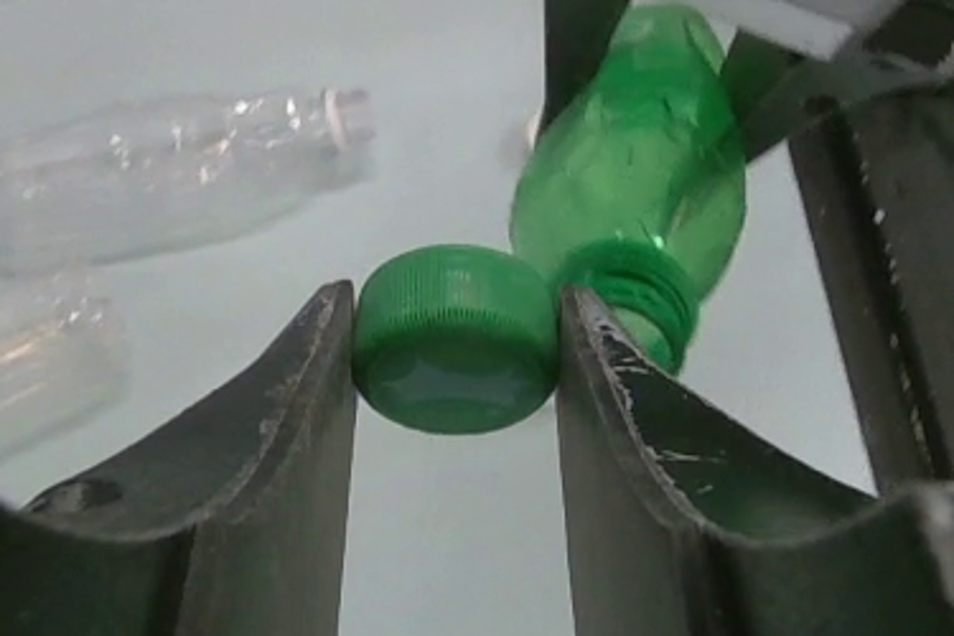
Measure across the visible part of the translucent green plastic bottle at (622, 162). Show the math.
Physical size ≈ 5.0 cm
Edges: (551, 130), (743, 219)
Size in the image = √((743 − 551)² + (219 − 130)²) = 212 px
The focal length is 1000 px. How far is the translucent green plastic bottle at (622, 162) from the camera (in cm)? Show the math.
Depth = focal length × physical size ÷ size in the image = 1000 × 5.0 ÷ 212 = 23.6 cm
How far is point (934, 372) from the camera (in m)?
0.445
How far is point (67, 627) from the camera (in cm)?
5.0
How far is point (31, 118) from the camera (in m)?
0.568
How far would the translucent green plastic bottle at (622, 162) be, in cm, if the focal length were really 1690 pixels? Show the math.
Depth = focal length × physical size ÷ size in the image = 1690 × 5.0 ÷ 212 = 39.9 cm
